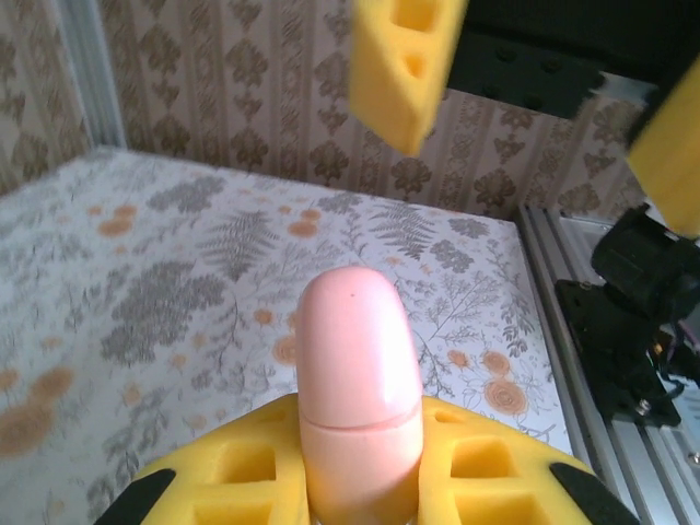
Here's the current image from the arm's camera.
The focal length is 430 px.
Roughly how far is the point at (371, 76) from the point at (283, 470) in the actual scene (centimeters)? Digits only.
9
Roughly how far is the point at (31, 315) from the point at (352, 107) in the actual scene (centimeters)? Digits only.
44
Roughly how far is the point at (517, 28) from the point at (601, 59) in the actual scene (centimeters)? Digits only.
3
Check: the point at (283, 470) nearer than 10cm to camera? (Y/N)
Y
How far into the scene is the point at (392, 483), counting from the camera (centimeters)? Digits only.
6
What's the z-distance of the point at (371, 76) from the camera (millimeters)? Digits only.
103
